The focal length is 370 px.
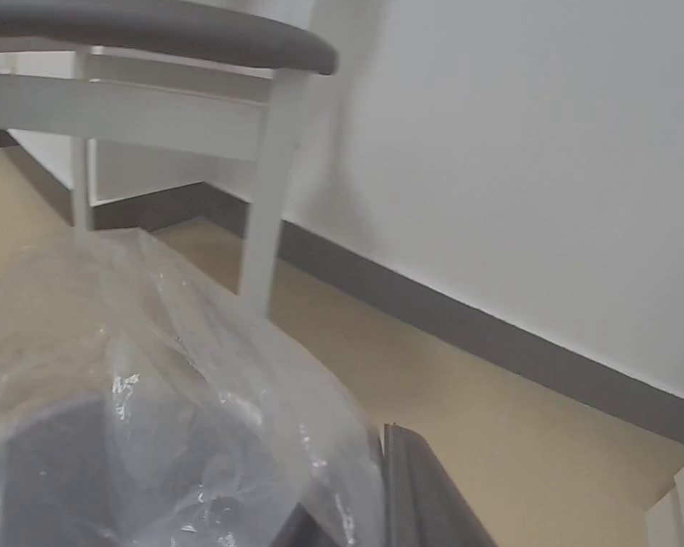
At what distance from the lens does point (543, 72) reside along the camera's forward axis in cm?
45.9

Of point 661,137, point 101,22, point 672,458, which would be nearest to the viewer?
point 101,22

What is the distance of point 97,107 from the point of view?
21.5cm

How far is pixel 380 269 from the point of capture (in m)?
0.714

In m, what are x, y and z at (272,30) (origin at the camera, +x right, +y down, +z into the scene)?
(-0.045, -0.146, 0.199)

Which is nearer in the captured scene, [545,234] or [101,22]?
[101,22]

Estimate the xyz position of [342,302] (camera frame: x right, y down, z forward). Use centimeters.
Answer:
(0.0, 5.7, 74.1)

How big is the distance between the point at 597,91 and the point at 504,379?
20.04 inches

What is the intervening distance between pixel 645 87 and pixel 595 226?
0.226 m

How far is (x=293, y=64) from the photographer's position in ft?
0.693

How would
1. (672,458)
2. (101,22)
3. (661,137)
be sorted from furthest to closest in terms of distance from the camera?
(672,458) > (661,137) > (101,22)

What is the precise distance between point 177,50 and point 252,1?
619mm

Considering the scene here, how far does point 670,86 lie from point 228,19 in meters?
0.579

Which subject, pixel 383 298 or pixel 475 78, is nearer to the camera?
pixel 475 78

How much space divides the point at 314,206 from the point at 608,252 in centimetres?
54.6

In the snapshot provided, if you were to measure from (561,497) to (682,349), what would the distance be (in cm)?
33.1

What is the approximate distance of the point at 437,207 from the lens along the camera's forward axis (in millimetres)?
621

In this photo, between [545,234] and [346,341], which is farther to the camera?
[346,341]

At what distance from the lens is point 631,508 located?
0.409 metres

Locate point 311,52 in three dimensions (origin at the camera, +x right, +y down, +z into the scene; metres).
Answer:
(-0.021, -0.138, 0.211)

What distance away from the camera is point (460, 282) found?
0.646m

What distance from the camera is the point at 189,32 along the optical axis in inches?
7.36

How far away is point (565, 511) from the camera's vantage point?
0.410 m
